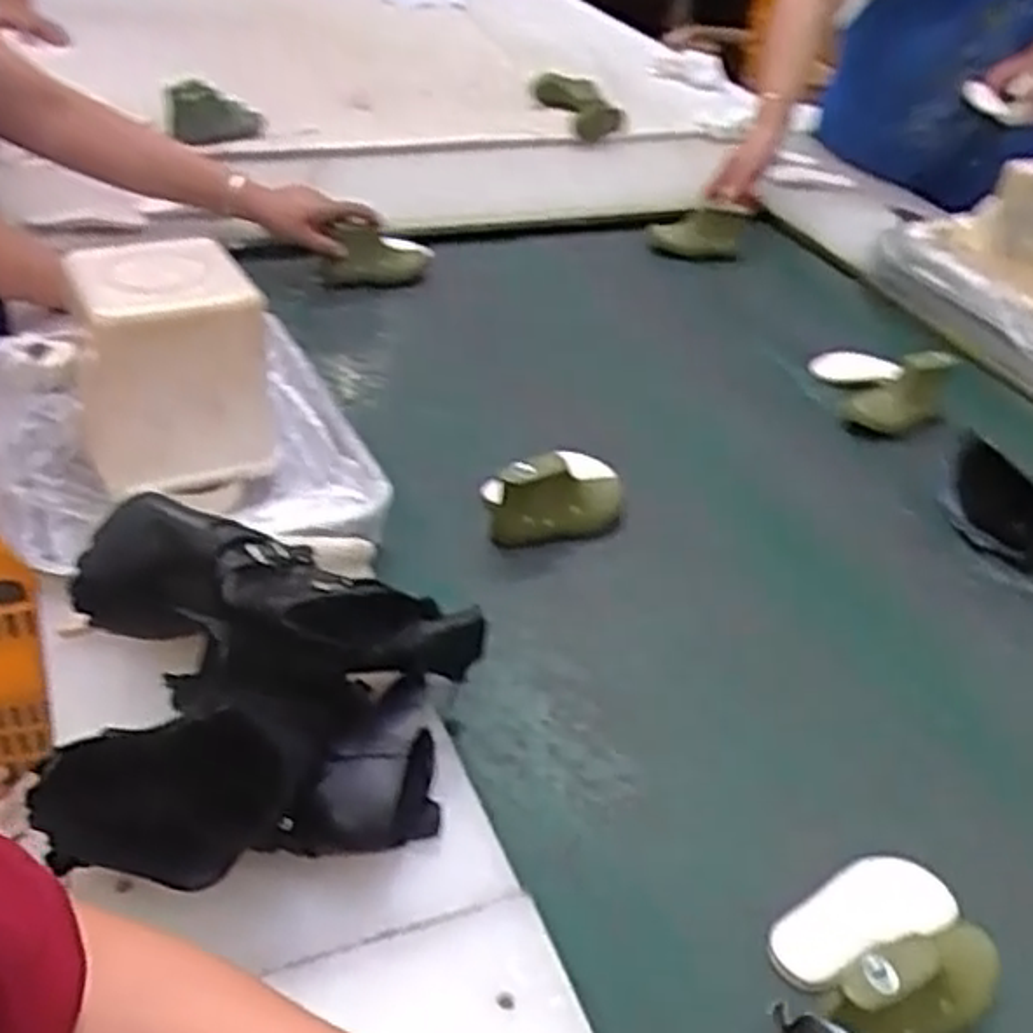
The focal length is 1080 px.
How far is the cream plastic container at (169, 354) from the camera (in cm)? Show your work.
Edges: (159, 242), (186, 492)
True span ≈ 20.4 cm
Span in pixels = √((186 − 159)² + (492 − 242)²) = 251 px
Depth = focal length × true span ÷ span in pixels = 1080 × 20.4 ÷ 251 = 87.8 cm
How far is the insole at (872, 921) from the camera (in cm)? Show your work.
Edges: (770, 959), (938, 877)
True span ≈ 11.7 cm
Span in pixels = √((938 − 770)² + (959 − 877)²) = 187 px
Depth = focal length × true span ÷ span in pixels = 1080 × 11.7 ÷ 187 = 67.6 cm
